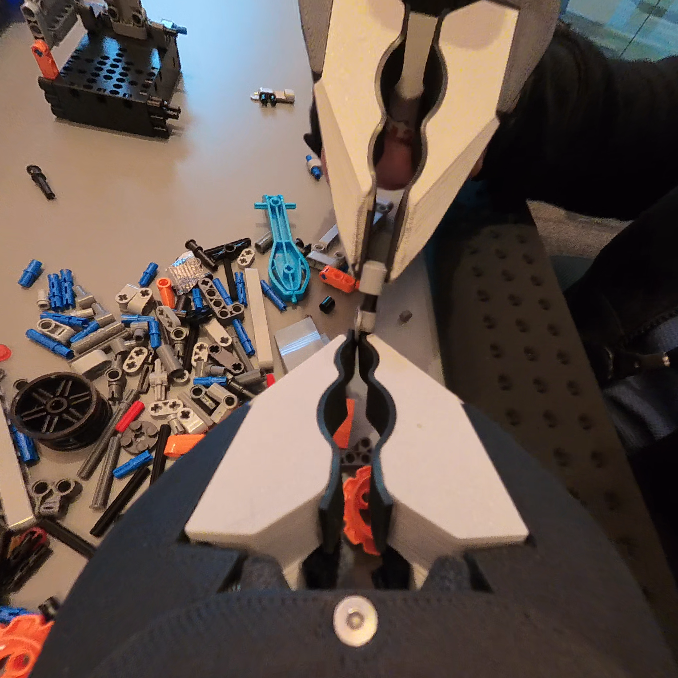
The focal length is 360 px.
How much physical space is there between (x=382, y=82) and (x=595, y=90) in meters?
0.213

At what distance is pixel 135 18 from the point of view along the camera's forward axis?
30.7 centimetres

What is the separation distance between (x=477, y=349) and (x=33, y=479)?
0.229 meters

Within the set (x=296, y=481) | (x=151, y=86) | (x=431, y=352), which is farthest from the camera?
(x=151, y=86)

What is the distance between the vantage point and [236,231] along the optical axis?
257 millimetres

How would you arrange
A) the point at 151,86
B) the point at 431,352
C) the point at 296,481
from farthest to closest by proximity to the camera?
the point at 151,86 → the point at 431,352 → the point at 296,481

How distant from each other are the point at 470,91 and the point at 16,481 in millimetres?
225

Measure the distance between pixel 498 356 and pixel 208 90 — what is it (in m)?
0.332

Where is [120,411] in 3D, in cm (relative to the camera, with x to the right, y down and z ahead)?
(-10.2, 3.6, 17.3)

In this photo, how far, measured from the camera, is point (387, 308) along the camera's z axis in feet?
0.797

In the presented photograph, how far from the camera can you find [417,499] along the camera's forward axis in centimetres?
6.6

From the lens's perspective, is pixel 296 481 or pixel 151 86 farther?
pixel 151 86

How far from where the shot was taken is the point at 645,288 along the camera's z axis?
0.226m

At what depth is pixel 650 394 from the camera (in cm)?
20.3

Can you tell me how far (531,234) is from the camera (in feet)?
0.934

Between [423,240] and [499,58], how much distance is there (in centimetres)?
6.7

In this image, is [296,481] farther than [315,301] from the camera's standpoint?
No

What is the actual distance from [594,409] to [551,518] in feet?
0.590

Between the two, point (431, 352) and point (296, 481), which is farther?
point (431, 352)

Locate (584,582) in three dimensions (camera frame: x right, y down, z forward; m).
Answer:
(0.039, 0.039, 0.051)

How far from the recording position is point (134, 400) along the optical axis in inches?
7.14

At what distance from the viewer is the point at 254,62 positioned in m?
0.384

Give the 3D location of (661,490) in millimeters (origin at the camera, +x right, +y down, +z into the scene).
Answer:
(180, 85, 180)
